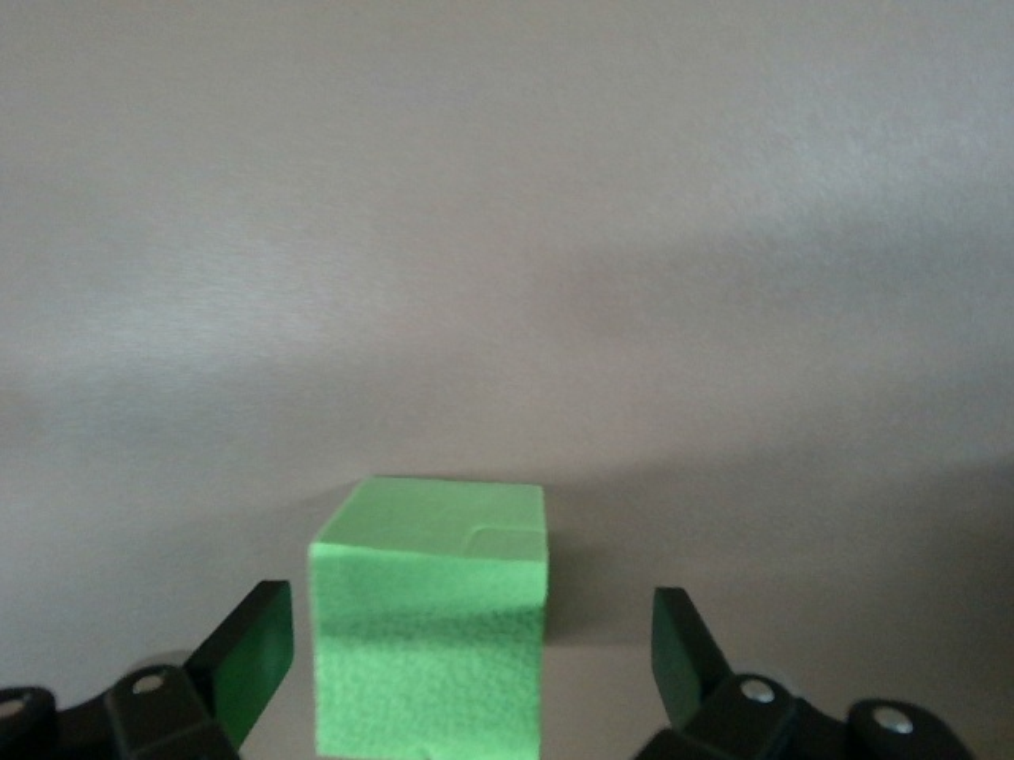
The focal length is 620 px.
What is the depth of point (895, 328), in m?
0.193
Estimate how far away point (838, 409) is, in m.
0.198
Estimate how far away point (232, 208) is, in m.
0.199
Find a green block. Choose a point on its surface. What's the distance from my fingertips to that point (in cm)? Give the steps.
Where the fingertips would meet: pixel (473, 618), depth ~ 16.4 cm
Green block: pixel (428, 569), depth ~ 15.0 cm
Ahead = object depth - fingertip depth = 15.0 - 16.4 = -1.4 cm
Right of the fingertips ~ -1.0 cm
Down from the fingertips ~ -1.8 cm
Distance = sqrt(ahead**2 + right**2 + down**2) = sqrt((-1.4)**2 + (-1.0)**2 + (-1.8)**2) = 2.5 cm
